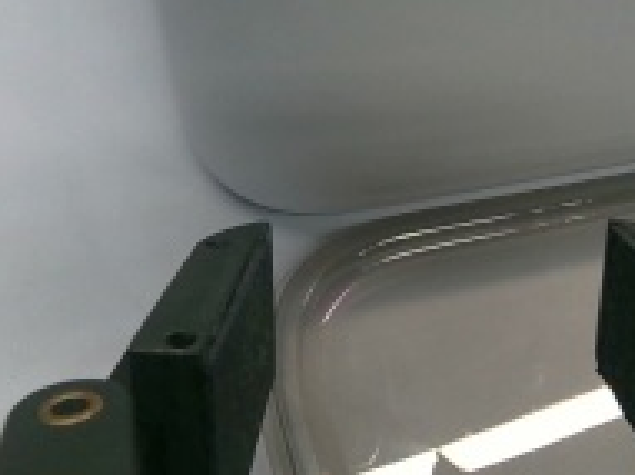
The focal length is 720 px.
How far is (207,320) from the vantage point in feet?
0.244

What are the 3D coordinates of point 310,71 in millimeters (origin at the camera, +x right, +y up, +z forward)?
(-1, 28, 123)

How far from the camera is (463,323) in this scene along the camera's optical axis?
14.9 cm

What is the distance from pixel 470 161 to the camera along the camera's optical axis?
15.3 cm

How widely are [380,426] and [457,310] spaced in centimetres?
3.1

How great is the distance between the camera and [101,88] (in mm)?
183

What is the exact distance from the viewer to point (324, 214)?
16.1cm

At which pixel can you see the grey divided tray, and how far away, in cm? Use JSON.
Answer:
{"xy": [590, 88], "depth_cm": 14.2}

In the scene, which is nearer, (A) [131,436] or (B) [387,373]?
(A) [131,436]

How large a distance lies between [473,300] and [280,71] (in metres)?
0.065

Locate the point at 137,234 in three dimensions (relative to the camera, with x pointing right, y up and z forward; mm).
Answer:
(-38, 1, 157)

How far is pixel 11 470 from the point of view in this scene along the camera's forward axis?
0.193 feet

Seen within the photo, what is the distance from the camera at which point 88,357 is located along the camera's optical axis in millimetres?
140

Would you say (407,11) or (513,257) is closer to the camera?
(407,11)

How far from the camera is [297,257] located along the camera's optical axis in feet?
0.508

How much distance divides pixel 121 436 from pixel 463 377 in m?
0.093

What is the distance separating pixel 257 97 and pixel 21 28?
97mm
